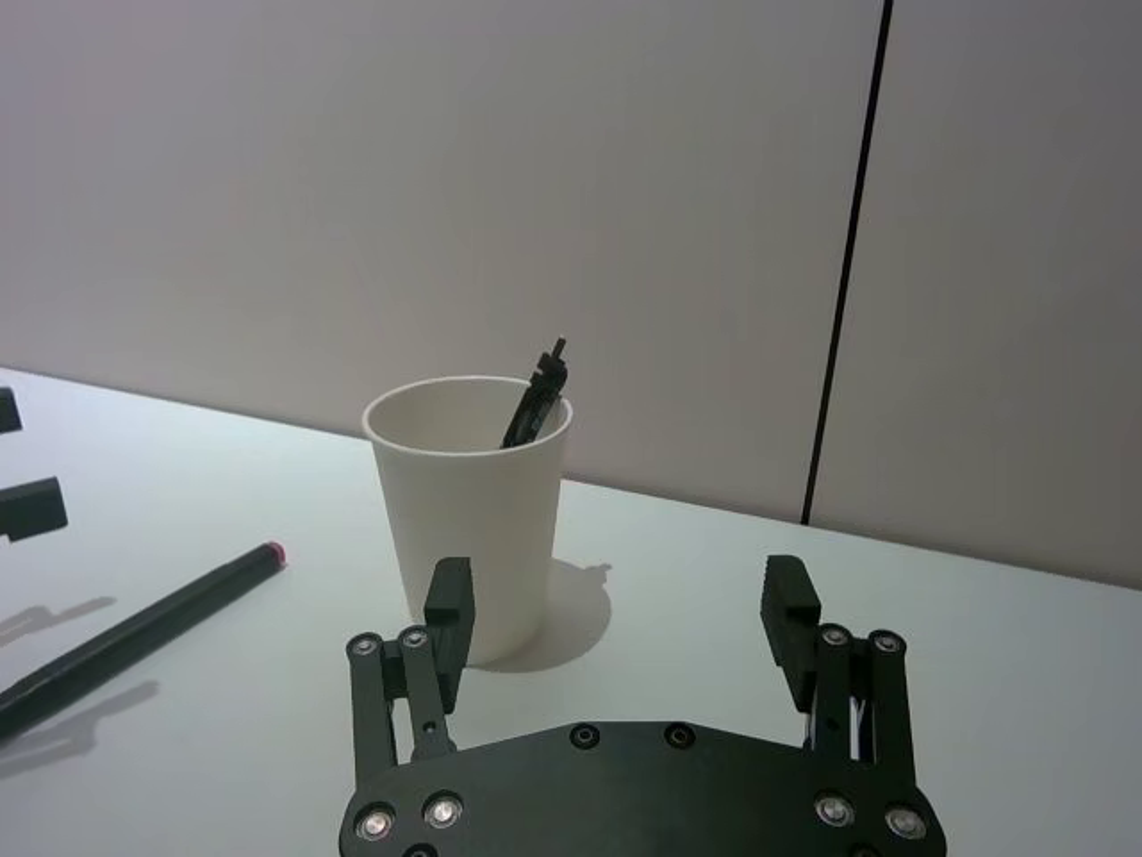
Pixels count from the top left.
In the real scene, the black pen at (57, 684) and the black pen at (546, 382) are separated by 24 cm, point to point.
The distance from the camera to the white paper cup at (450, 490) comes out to 27 cm.
